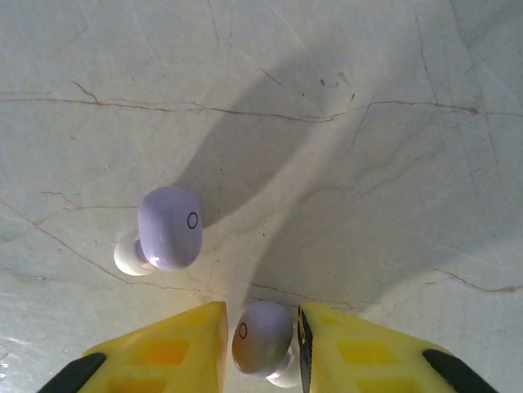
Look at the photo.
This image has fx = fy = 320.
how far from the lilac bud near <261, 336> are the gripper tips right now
Around 0.3 in to the lilac bud near <261, 336>.
